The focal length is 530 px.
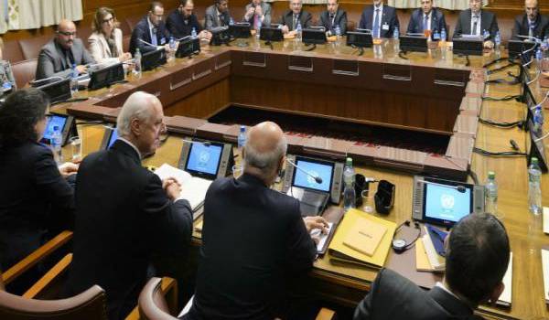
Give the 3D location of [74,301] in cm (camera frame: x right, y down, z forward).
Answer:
(-55, 39, 145)

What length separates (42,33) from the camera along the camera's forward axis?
234 inches

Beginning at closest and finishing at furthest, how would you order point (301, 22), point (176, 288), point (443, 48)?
point (176, 288) → point (443, 48) → point (301, 22)

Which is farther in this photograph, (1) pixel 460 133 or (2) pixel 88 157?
(1) pixel 460 133

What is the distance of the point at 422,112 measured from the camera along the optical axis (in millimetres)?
4918

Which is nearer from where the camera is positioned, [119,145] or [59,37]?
[119,145]

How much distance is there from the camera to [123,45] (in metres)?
6.37

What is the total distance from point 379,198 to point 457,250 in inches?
38.2

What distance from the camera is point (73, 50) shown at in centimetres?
450

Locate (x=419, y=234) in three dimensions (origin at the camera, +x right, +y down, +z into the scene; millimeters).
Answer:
(559, 287, 2043)

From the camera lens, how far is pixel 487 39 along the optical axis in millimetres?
5414

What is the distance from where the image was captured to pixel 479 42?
15.9 ft

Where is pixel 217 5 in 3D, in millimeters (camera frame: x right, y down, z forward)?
(-712, -1932, 6602)

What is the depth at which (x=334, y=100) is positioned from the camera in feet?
17.3

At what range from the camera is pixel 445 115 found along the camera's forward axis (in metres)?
4.82

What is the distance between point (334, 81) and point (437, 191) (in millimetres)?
3068

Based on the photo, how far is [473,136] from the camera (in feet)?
9.68

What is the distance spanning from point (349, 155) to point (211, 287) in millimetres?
1192

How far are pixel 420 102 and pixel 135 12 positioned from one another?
4324mm

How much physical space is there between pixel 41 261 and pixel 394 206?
1.48 metres

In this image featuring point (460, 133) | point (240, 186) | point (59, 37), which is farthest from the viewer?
point (59, 37)

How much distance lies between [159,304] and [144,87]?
283 cm
